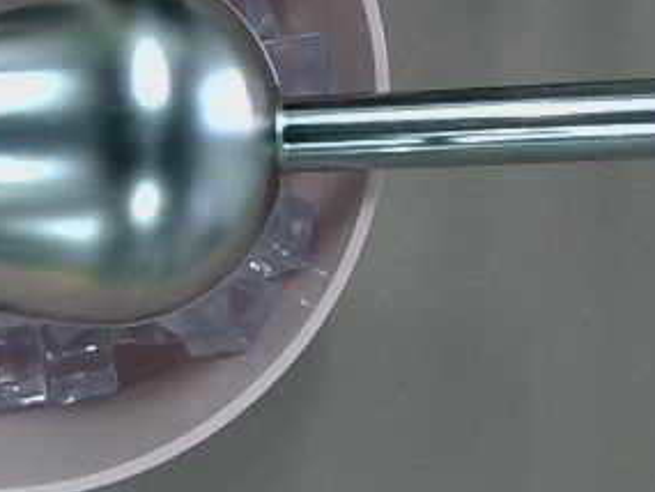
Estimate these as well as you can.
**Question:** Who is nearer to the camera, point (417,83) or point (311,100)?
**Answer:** point (311,100)

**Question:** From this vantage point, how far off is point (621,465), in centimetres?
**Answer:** about 38.6 centimetres

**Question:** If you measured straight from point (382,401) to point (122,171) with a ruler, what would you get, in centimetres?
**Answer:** about 15.8 centimetres

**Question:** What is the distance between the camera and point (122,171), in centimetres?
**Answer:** about 24.7 centimetres

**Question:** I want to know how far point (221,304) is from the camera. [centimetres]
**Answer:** about 29.1 centimetres

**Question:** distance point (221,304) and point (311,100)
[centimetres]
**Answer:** about 6.6 centimetres

